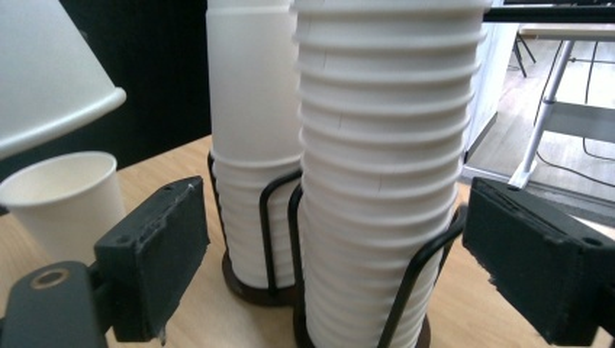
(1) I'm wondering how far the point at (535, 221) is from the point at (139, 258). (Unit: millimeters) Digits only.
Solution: 85
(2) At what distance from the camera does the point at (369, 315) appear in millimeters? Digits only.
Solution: 184
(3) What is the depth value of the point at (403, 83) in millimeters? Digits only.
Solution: 119
